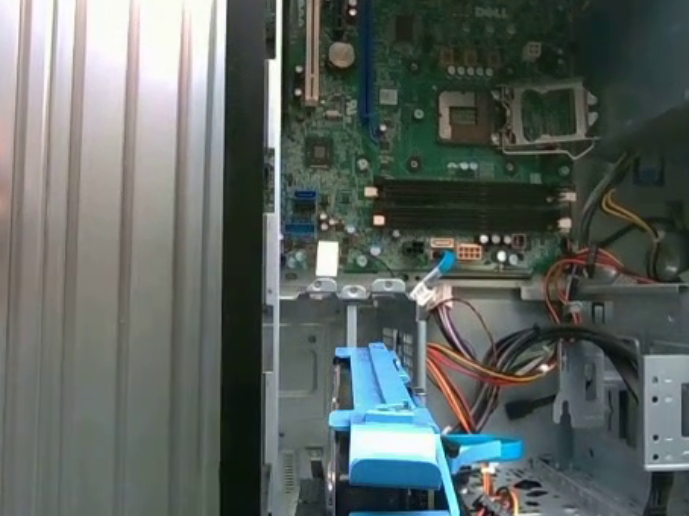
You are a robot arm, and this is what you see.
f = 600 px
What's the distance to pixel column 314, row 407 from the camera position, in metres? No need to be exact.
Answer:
0.45 metres
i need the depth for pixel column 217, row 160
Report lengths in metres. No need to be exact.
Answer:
0.46 metres
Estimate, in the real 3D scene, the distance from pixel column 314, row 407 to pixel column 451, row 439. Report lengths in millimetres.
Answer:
191 millimetres
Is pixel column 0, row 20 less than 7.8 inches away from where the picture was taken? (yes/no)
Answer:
no
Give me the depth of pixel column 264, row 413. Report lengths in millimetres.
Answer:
286 millimetres
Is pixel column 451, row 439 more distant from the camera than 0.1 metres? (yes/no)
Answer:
yes
